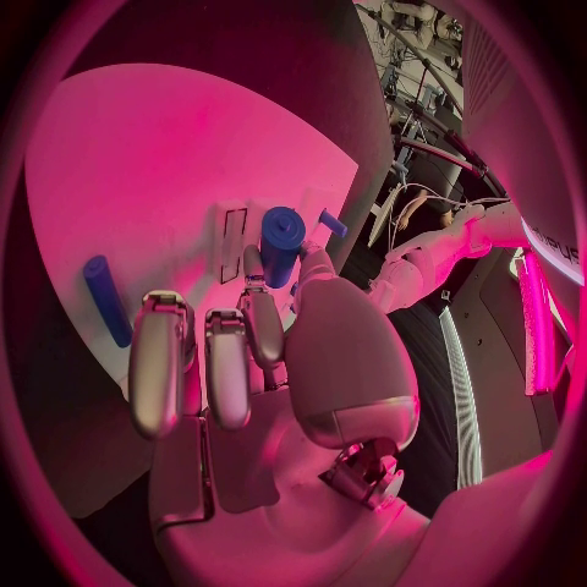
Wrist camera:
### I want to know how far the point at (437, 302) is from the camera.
220.9 centimetres from the camera.

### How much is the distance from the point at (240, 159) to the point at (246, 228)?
About 4.3 centimetres apart.

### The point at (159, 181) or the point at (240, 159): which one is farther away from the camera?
Farther: the point at (240, 159)

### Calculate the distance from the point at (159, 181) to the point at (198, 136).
3.0 centimetres or so.

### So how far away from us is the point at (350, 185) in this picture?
It's roughly 28.1 centimetres from the lens.

